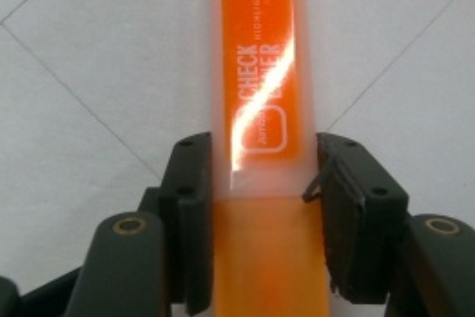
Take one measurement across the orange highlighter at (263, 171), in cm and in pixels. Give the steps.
Physical size: about 2.2 cm
Opposite edges: (215, 172), (316, 171)
Size in the image = sqrt((316 - 215)^2 + (172 - 171)^2) = 101 px
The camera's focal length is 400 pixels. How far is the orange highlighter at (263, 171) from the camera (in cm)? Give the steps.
Distance from the camera = focal length * physical size / size in the image = 400 * 2.2 / 101 = 8.7 cm
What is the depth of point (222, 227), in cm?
8.5
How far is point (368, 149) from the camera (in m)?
0.11
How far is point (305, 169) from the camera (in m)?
0.09
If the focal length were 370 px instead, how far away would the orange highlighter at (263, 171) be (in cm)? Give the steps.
Distance from the camera = focal length * physical size / size in the image = 370 * 2.2 / 101 = 8.1 cm
